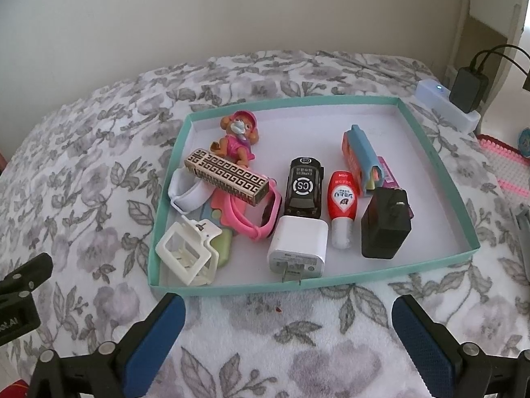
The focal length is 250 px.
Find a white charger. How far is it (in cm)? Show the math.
Location: (298, 242)
Endpoints: (269, 246), (325, 252)
Size in pixels = √((325 − 269)² + (252 − 246)²) = 56 px
Actual size ≈ 4.1 cm
Depth = focal length × actual size ÷ size in pixels = 250 × 4.1 ÷ 56 = 18.3 cm
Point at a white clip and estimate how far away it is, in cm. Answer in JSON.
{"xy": [192, 259], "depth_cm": 19.9}
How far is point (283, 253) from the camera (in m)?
0.17
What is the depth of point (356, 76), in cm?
37.2
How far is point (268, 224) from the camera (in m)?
0.21
